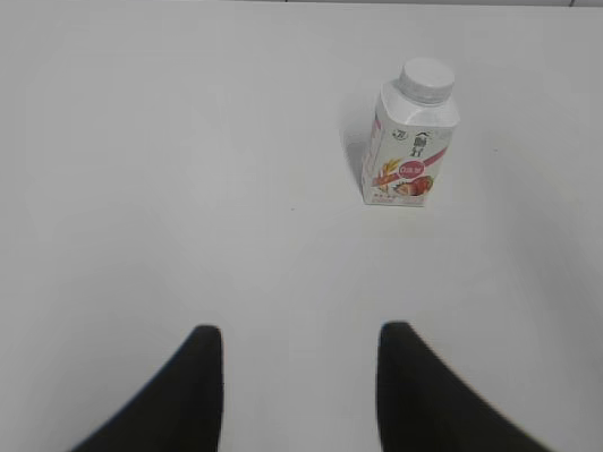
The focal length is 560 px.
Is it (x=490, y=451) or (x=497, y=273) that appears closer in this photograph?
(x=490, y=451)

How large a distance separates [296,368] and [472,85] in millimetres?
370

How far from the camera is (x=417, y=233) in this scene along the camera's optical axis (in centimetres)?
44.9

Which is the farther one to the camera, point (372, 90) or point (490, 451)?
point (372, 90)

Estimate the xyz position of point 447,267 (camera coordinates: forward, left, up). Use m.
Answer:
(0.430, -0.111, -0.032)

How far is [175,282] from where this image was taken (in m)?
0.401

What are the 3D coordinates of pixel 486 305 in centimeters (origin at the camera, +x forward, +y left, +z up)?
(41.2, -13.4, -5.7)

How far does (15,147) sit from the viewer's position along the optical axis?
470mm

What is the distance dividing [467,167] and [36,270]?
1.193 ft

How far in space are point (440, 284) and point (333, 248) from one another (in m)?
0.083

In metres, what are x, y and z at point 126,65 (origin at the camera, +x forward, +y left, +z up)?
(0.556, 0.177, 0.163)

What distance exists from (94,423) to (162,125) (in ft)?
0.881

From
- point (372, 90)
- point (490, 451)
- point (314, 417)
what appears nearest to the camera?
point (490, 451)

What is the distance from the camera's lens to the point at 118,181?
1.498ft

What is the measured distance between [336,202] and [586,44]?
404 mm

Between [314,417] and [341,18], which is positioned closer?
[314,417]

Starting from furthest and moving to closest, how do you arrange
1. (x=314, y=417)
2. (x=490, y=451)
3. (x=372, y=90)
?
(x=372, y=90) → (x=314, y=417) → (x=490, y=451)

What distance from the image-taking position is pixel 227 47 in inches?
23.30

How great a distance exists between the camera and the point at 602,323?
0.411m

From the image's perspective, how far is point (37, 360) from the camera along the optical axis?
1.168 feet

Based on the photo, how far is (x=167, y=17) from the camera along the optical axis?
618 mm

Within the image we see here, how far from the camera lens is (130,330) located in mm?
374

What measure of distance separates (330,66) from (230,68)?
4.15 inches
